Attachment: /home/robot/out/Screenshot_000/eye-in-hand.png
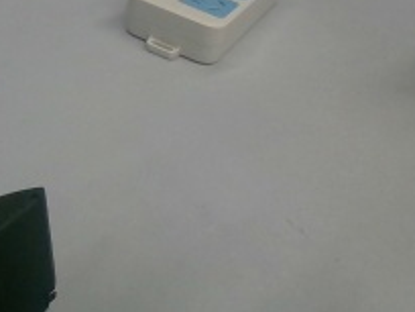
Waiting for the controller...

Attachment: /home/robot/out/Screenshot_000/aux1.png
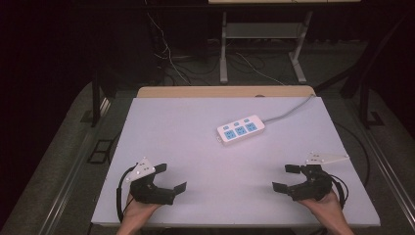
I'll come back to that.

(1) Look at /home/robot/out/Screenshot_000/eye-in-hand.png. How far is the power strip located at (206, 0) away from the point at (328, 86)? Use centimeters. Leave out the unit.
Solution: 10.4
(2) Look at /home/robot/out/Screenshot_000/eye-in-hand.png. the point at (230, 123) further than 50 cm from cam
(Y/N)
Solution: N.
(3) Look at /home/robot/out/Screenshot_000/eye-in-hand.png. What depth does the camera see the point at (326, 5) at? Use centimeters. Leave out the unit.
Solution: 42.7
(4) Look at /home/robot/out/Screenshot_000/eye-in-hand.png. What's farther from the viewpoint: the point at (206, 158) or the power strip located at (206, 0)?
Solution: power strip located at (206, 0)
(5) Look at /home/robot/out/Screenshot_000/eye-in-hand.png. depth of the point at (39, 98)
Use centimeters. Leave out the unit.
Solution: 24.2
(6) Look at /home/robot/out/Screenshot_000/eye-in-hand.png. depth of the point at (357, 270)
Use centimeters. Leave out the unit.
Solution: 19.7
